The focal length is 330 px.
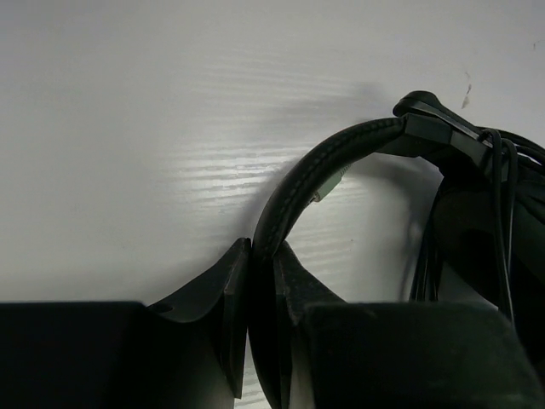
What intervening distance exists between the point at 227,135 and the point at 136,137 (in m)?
0.04

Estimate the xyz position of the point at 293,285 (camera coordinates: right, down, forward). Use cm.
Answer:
(0.5, 2.1, 9.3)

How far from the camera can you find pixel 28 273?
138 millimetres

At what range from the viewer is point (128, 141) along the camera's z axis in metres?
0.15

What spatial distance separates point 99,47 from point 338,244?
152mm

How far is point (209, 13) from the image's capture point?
0.17 m

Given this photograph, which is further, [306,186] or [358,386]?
[306,186]

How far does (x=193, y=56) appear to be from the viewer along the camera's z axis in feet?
0.54

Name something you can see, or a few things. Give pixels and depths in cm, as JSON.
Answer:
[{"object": "headband", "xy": [311, 183], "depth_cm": 13.1}]

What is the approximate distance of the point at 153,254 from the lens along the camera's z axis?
0.500 feet

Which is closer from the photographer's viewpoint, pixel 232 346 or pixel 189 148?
pixel 232 346

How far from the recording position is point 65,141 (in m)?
0.15

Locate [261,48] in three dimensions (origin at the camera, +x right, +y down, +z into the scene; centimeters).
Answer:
(-0.7, -8.5, 17.6)

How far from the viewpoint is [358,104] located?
19.0 cm

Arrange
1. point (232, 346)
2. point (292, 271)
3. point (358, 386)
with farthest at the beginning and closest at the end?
point (292, 271), point (232, 346), point (358, 386)

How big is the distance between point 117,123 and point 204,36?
6.3 centimetres

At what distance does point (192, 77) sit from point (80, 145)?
0.201ft

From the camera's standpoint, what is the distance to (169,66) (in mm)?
161
